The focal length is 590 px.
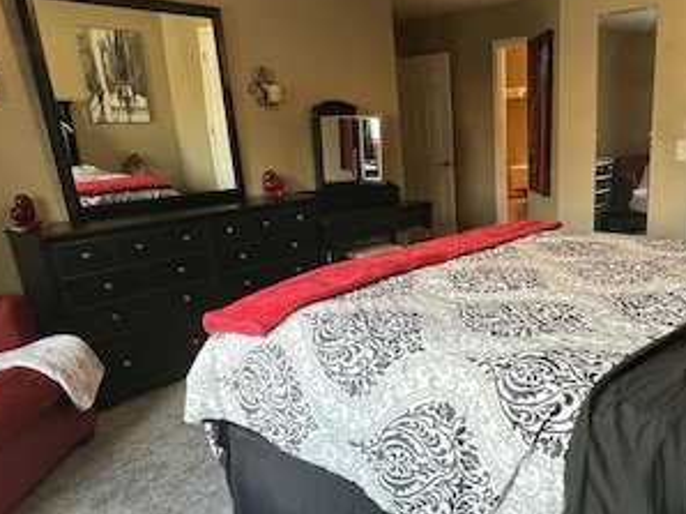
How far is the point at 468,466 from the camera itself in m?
1.30

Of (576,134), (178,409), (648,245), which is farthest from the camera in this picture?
(576,134)

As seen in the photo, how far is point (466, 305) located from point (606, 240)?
119 cm

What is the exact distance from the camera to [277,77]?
14.7ft

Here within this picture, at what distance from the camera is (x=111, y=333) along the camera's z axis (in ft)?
11.5

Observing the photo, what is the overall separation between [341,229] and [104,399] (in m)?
1.84

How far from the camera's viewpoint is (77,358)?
2.77m

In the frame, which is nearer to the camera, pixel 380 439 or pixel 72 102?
pixel 380 439

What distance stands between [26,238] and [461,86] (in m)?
4.61

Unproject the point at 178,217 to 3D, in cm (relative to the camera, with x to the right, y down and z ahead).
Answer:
(-86, -19, 372)

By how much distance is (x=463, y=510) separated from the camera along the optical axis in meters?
1.31

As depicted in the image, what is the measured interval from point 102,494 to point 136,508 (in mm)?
206

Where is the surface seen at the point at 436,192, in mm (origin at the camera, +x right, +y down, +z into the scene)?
(1130, -718, 6904)

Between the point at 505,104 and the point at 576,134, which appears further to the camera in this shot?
the point at 505,104

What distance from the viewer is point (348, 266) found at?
2320mm

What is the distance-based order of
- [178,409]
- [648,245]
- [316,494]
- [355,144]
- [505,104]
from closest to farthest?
[316,494], [648,245], [178,409], [355,144], [505,104]

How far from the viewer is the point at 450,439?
4.41ft

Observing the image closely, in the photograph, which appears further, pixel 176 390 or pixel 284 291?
pixel 176 390

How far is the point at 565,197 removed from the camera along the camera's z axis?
421 cm

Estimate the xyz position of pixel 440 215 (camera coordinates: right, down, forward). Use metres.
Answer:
(1.18, -0.46, 6.85)

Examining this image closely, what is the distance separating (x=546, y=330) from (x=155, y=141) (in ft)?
9.94

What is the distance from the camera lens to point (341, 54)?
15.8 ft

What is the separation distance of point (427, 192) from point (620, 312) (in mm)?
5439
